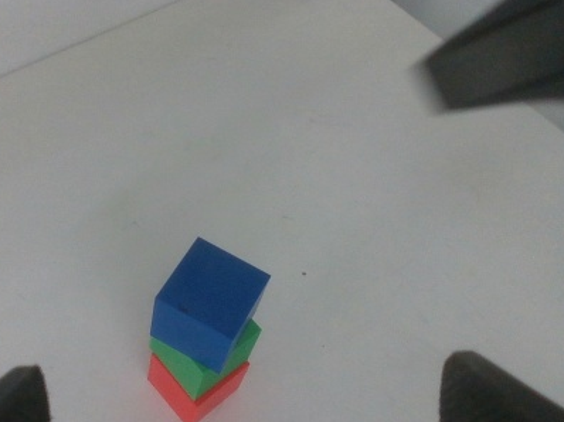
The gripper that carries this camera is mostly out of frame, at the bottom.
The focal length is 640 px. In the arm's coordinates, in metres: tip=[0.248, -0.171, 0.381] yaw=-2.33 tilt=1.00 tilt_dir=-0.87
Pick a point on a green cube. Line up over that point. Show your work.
Green cube: pixel (194, 375)
Where the gripper would land: below the picture
Error right in the picture ≈ 0.016 m
Error up in the picture ≈ 0.125 m
Picture right, in the arm's axes = (cos(yaw), sin(yaw)) = (cos(-2.33), sin(-2.33)) = (-0.688, -0.725)
Picture up, in the arm's axes = (-sin(yaw), cos(yaw)) = (0.725, -0.688)
Move = error right × picture right + error up × picture up = 0.016 × (-0.688, -0.725) + 0.125 × (0.725, -0.688) = (0.080, -0.098) m
Goal = tip + move = (0.248, -0.171) + (0.080, -0.098) = (0.328, -0.269) m
Distance to move = √(0.080² + (-0.098)²) = 0.127 m
Lined up already (within 0.02 m)? 0.127 ≥ 0.02, so no
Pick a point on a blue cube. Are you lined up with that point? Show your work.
Blue cube: pixel (210, 293)
Where the gripper would land: below the picture
Error right in the picture ≈ 0.018 m
Error up in the picture ≈ 0.151 m
Picture right, in the arm's axes = (cos(yaw), sin(yaw)) = (cos(-2.33), sin(-2.33)) = (-0.688, -0.725)
Picture up, in the arm's axes = (-sin(yaw), cos(yaw)) = (0.725, -0.688)
Move = error right × picture right + error up × picture up = 0.018 × (-0.688, -0.725) + 0.151 × (0.725, -0.688) = (0.097, -0.117) m
Goal = tip + move = (0.248, -0.171) + (0.097, -0.117) = (0.345, -0.288) m
Distance to move = √(0.097² + (-0.117)²) = 0.152 m
Lined up (within 0.02 m)? 0.152 ≥ 0.02, so no
